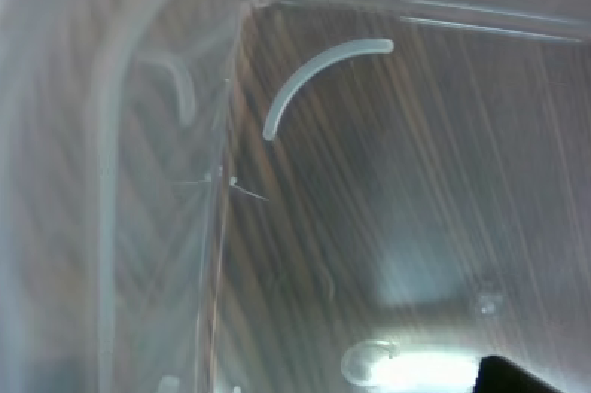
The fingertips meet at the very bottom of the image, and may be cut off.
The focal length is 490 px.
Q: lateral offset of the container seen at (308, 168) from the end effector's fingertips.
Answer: 0.8 cm to the right.
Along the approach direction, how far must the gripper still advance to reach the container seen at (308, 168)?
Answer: 5.4 cm.
